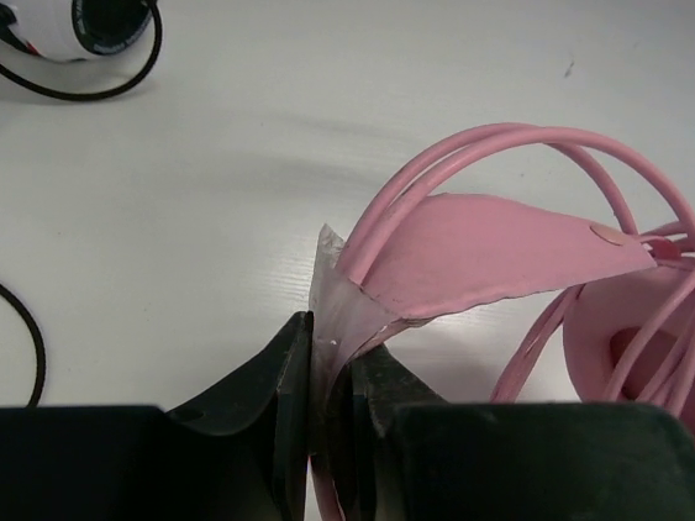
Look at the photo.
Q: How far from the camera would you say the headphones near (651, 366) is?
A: about 7.6 inches
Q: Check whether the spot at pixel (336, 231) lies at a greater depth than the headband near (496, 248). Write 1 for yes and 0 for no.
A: 1
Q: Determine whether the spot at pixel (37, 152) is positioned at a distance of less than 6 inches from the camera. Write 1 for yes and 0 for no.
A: 0
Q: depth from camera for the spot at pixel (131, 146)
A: about 11.7 inches
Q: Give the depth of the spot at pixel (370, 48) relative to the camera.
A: about 13.9 inches
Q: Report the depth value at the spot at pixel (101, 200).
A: about 11.2 inches
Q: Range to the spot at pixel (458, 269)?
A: about 5.0 inches
